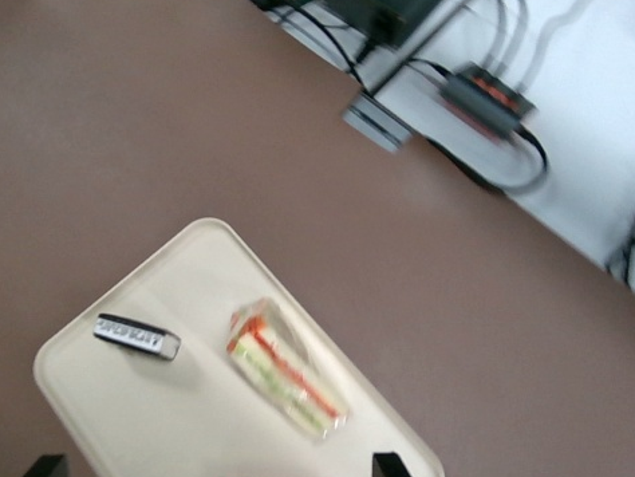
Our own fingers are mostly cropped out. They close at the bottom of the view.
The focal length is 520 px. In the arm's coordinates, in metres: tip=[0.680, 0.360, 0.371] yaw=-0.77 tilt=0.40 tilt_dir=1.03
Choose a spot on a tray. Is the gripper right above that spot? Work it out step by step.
Tray: pixel (161, 428)
Where the gripper would land: (289, 430)
Offset right in the image ≈ -0.132 m
Offset up in the image ≈ 0.006 m
Image right, in the arm's axes = (cos(yaw), sin(yaw)) = (cos(-0.77), sin(-0.77)) = (0.718, -0.696)
Image up, in the arm's axes = (-sin(yaw), cos(yaw)) = (0.696, 0.718)
Move = offset right × image right + offset up × image up = -0.132 × (0.718, -0.696) + 0.006 × (0.696, 0.718) = (-0.091, 0.096) m
Goal = tip + move = (0.680, 0.360) + (-0.091, 0.096) = (0.589, 0.456) m
Distance to move = √((-0.091)² + 0.096²) = 0.132 m
Lined up (within 0.02 m)? 0.132 ≥ 0.02, so no
